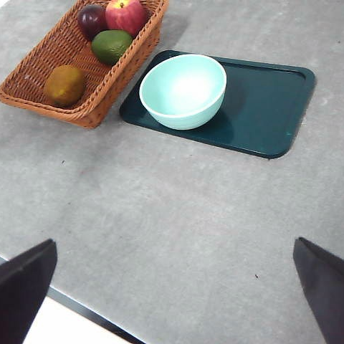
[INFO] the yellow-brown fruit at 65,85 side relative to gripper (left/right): left
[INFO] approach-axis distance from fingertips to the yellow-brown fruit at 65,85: 41.4cm
